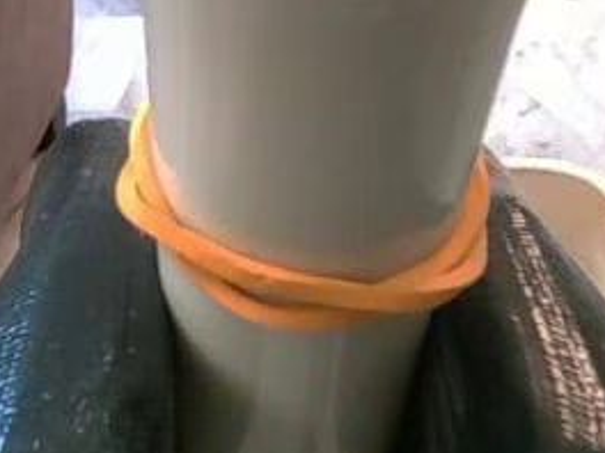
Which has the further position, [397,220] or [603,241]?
[603,241]

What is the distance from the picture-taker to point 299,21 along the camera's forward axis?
6.4 centimetres

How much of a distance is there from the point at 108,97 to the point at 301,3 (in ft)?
4.678

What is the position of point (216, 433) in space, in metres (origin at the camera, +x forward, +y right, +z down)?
(0.073, -0.007, 0.016)

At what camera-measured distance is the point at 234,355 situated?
66 mm

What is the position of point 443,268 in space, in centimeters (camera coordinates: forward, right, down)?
(6.4, 0.9, 0.3)

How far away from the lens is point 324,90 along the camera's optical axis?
66 mm

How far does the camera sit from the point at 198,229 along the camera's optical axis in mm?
61

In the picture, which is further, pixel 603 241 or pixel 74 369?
pixel 603 241

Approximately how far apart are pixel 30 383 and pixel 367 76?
0.031 metres

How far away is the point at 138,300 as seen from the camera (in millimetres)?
68

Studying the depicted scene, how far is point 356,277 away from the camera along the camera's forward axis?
62 millimetres

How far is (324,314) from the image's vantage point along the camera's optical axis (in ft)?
0.204

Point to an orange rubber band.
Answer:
(292, 280)

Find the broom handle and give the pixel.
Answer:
(299, 81)

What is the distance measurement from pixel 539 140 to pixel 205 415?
4.166ft

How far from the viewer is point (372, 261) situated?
2.44 inches

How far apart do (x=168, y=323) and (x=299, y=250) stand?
1.3 cm
